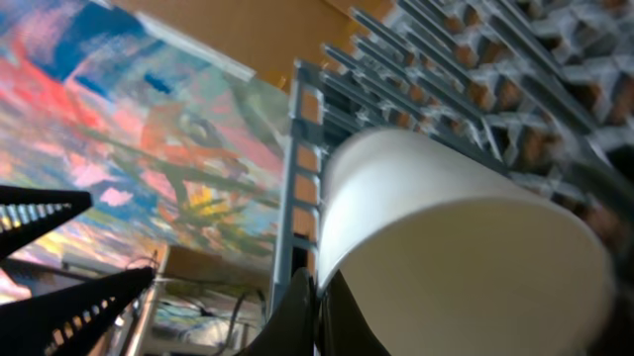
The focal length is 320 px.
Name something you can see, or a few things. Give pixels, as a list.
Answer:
- plain round white cup [446, 267]

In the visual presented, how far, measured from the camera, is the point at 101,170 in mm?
1023

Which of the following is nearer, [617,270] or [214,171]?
[617,270]

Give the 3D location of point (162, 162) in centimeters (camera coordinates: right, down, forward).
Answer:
(-45.7, -4.2, 97.0)

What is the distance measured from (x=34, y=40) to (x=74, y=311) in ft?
2.408

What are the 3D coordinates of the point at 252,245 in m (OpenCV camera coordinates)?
(-0.281, 0.315, 1.461)

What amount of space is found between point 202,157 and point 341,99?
2.082 ft

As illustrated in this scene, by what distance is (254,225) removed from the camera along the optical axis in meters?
1.283

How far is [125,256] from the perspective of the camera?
168.2cm

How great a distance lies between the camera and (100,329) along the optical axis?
7.50 inches

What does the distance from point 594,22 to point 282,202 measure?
0.264 metres

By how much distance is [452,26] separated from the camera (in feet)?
1.063

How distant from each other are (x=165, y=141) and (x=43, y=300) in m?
0.796

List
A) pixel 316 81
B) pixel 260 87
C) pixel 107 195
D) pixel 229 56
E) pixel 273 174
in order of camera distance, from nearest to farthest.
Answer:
pixel 316 81, pixel 229 56, pixel 260 87, pixel 273 174, pixel 107 195

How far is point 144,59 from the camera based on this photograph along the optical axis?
669 millimetres

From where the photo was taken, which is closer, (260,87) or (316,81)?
(316,81)

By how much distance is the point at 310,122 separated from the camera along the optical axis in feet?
1.241

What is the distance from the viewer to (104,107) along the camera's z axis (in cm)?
79.2
